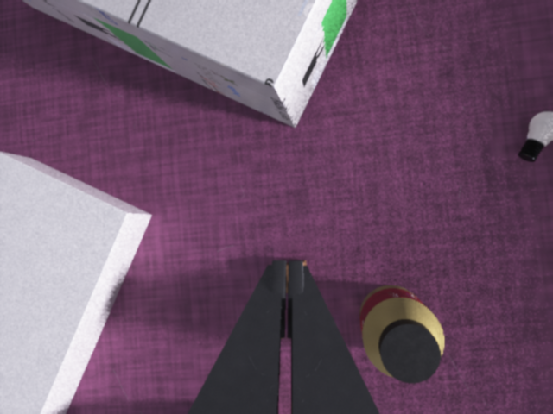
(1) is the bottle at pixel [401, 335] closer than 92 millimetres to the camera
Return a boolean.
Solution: false
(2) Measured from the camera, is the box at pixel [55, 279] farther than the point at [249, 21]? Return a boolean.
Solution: true
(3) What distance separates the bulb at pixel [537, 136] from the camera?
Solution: 290 millimetres
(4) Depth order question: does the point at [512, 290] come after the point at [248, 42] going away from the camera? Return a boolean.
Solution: true
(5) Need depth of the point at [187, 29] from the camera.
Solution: 245 millimetres
